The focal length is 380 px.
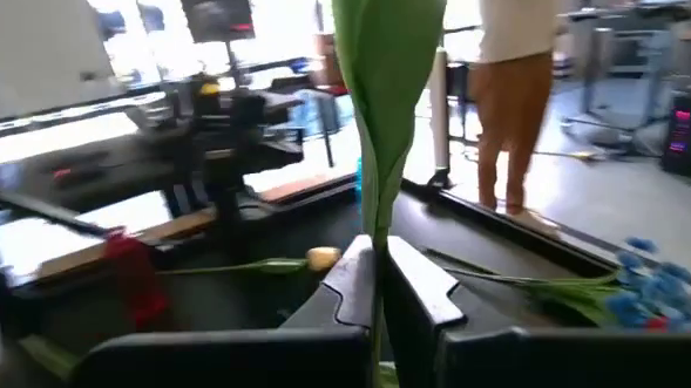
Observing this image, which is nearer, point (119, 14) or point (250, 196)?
point (250, 196)

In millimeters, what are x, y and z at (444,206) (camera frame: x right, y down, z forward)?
(190, 25, 732)

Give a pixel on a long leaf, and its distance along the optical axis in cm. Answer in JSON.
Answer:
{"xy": [385, 47], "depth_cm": 9.0}

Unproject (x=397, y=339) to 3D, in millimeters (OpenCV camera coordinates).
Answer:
(12, 33, 85)

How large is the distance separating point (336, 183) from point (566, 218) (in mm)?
1841

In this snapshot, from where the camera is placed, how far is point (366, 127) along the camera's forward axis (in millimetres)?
97

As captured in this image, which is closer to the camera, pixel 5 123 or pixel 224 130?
pixel 224 130

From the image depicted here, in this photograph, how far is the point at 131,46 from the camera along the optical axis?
266.1 cm

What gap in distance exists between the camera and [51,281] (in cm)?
66.5

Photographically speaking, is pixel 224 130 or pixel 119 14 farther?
pixel 119 14

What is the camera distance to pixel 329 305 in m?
0.066

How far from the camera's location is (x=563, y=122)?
11.314ft

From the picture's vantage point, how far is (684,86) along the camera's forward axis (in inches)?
92.94

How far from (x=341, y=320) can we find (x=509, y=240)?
0.602m

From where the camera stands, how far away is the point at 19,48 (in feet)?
7.907

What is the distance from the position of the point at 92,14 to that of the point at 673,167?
4.001 metres

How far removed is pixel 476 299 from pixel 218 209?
2.254 feet

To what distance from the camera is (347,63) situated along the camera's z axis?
9.2 cm
